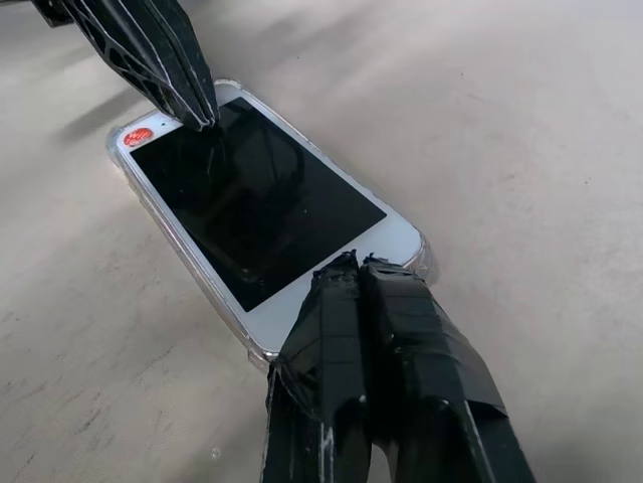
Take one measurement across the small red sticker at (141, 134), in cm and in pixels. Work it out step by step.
Physical size ≈ 1.0 cm
Endpoints: (125, 142), (150, 131)
Size in the image = sqrt((150 - 125)^2 + (142 - 131)^2) = 27 px
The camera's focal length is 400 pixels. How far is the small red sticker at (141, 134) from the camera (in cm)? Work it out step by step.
Depth = focal length * physical size / size in the image = 400 * 1.0 / 27 = 14.8 cm
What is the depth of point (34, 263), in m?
0.121
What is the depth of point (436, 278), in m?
0.110
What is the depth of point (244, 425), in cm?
9.2
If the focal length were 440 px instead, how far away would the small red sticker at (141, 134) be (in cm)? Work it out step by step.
Depth = focal length * physical size / size in the image = 440 * 1.0 / 27 = 16.3 cm
